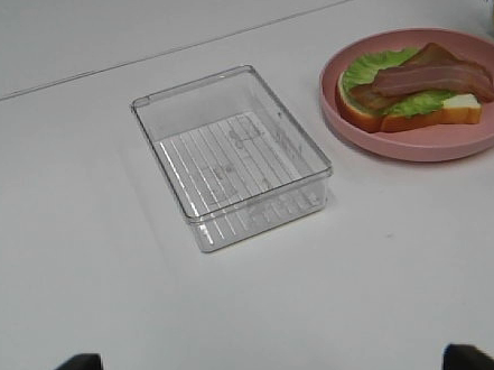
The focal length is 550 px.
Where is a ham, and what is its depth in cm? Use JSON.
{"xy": [434, 67], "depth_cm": 56.6}
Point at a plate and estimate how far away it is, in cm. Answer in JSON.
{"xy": [441, 142], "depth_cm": 54.1}
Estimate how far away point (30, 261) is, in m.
0.49
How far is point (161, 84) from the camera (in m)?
0.66
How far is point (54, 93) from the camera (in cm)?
66.0
